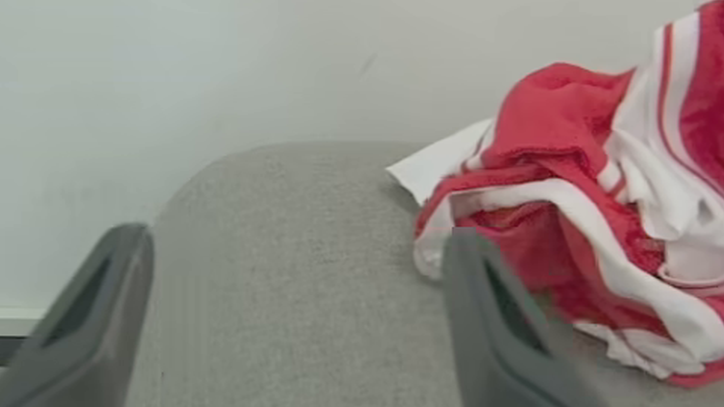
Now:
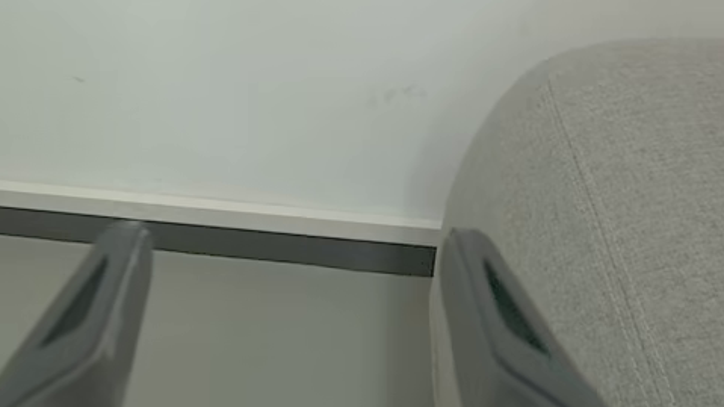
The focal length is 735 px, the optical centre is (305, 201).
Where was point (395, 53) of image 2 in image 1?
[86, 149]
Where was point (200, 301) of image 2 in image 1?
out of view
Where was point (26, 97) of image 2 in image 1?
out of view
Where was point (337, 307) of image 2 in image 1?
out of view
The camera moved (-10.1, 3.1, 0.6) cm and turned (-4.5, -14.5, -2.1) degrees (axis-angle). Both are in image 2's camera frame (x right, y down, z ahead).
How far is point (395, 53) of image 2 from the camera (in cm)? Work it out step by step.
Match in image 1: (86, 149)
Lens distortion: small
With the camera's turn undone = (86, 149) rotated by (4.5, 14.5, 2.1) degrees = (280, 89)
Shift in x = 280 - 395 = -115 px
Pixels from centre = 280 - 305 = -25 px
Depth = (focal length * move right - pixels from centre * move ahead) / shift = (735 * (-10.1) - (-25) * 0.6) / (-115) = (-7423.5 - (-15)) / (-115) = -7408.5 / (-115) = 64.4 cm
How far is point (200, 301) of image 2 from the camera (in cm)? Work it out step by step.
Match in image 1: out of view, so can't triangulate
Depth: about 74.4 cm
